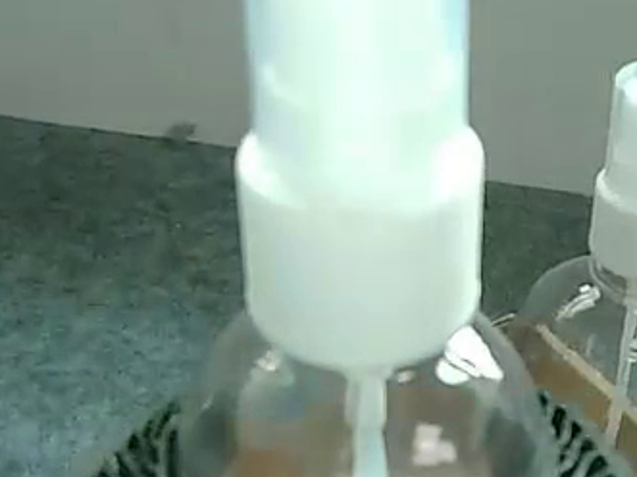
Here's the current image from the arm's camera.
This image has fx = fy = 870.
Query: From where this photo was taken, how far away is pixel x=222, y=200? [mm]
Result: It's 362 mm away.
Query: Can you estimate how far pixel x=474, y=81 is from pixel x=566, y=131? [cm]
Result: My estimate is 5.2 cm.
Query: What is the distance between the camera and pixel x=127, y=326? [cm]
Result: 29.7 cm from the camera.
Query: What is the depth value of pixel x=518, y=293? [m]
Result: Depth: 0.346 m.
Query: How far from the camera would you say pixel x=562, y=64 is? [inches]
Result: 14.7 in from the camera.
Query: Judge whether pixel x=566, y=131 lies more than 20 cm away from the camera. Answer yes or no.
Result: yes
